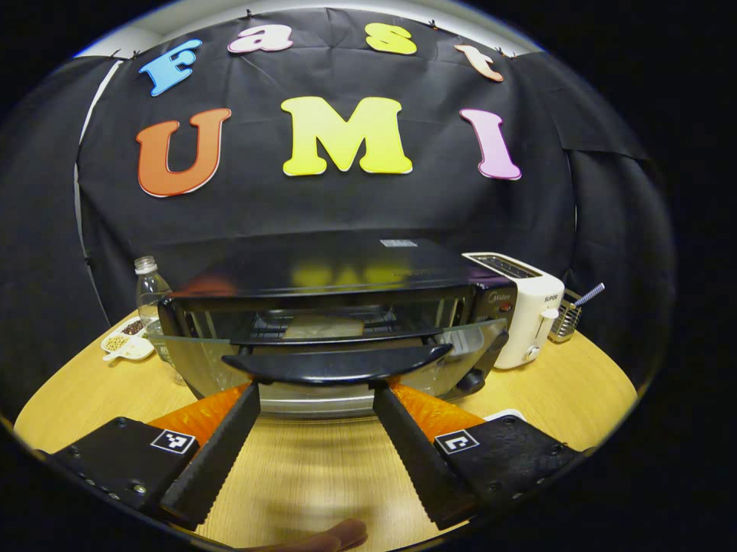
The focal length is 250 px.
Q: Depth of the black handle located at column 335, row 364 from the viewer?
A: Roughly 11.8 cm.
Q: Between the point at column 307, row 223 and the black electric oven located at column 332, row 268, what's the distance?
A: Roughly 39.6 cm.
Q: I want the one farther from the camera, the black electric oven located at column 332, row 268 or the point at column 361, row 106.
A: The point at column 361, row 106.
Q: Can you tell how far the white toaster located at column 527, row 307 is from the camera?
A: Roughly 28.3 cm.
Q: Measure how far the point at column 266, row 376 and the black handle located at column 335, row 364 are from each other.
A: Roughly 3.8 cm.
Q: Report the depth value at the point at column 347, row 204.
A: Roughly 59.7 cm.
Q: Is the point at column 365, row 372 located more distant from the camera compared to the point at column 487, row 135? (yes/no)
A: No.
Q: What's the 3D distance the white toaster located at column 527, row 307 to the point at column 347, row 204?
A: Roughly 48.5 cm.
